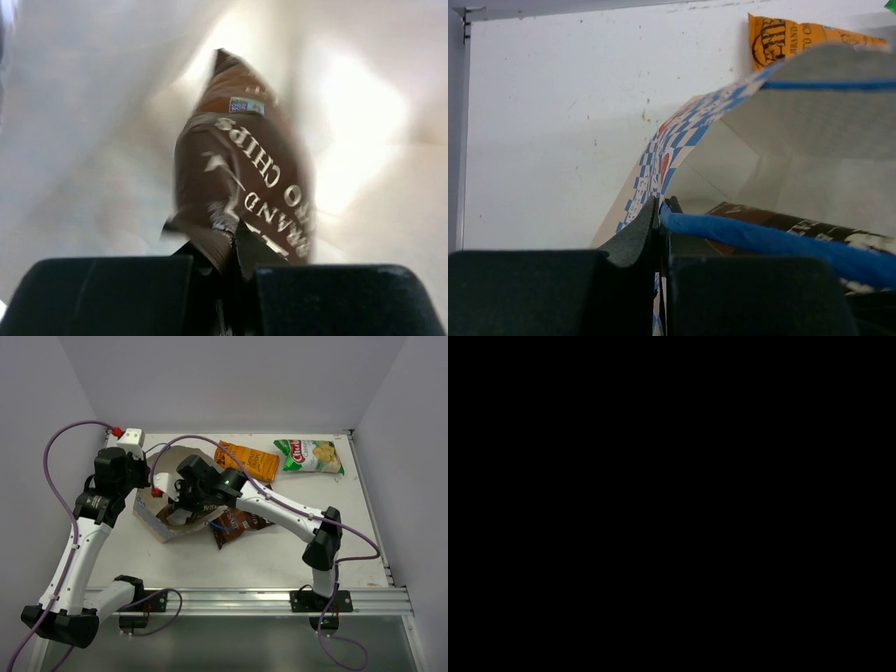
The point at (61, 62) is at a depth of 31 cm.
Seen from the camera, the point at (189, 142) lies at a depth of 12 cm.
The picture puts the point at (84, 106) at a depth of 32 cm.
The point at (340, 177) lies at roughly 38 cm from the camera.
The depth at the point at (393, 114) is 39 cm.
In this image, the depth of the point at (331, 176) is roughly 38 cm.
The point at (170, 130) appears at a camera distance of 34 cm.
